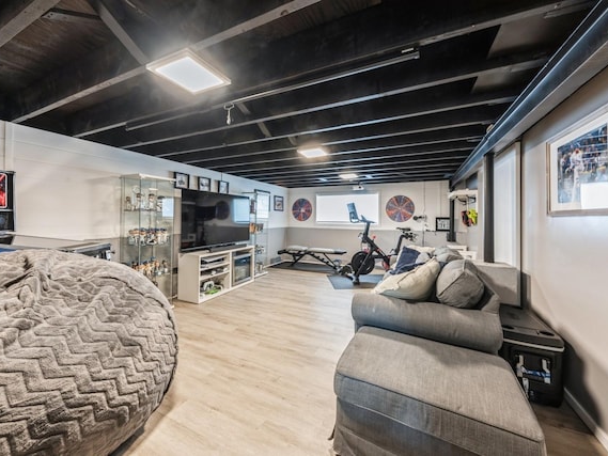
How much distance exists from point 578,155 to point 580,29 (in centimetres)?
74

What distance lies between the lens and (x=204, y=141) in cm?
332

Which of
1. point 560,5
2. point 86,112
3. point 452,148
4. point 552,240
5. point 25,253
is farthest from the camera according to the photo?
point 452,148

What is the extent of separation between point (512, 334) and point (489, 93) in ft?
6.05

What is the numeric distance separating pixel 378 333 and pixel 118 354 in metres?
1.51

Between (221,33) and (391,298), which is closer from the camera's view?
(221,33)

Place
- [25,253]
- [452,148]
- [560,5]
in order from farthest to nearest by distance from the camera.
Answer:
[452,148], [25,253], [560,5]

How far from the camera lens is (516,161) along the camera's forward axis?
252 centimetres

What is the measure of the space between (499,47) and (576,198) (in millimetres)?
1052

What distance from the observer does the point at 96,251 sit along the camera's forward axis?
7.53ft

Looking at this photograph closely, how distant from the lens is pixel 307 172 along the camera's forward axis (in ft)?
16.8

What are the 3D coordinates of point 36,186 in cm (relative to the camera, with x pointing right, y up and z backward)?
(-294, 46, -266)

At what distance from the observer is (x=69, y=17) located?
1.38 metres

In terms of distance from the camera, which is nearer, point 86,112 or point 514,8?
point 514,8

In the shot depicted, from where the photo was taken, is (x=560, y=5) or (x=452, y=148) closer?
(x=560, y=5)

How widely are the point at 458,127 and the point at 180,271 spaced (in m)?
4.33

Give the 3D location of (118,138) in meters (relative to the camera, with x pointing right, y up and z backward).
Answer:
(-2.42, 1.16, -3.17)

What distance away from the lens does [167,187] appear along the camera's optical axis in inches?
153

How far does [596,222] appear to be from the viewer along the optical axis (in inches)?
59.6

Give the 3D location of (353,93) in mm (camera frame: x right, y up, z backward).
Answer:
(381, 1060, -1982)

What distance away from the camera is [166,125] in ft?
9.54

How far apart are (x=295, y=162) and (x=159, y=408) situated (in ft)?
11.9

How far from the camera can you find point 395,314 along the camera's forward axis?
1.80 metres
